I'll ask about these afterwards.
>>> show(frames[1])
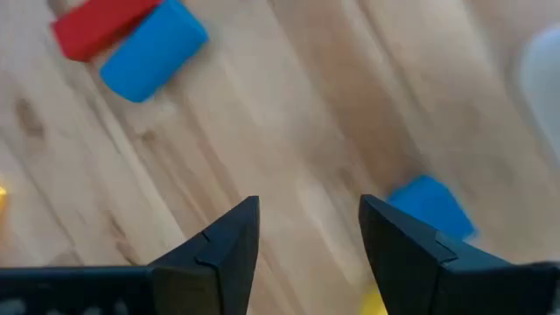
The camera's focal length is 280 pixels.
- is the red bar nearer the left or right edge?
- left
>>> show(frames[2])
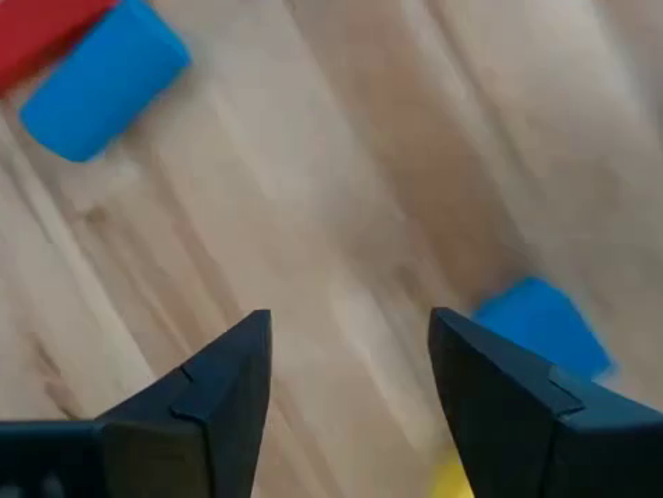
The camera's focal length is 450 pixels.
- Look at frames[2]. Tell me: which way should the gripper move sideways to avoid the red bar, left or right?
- right
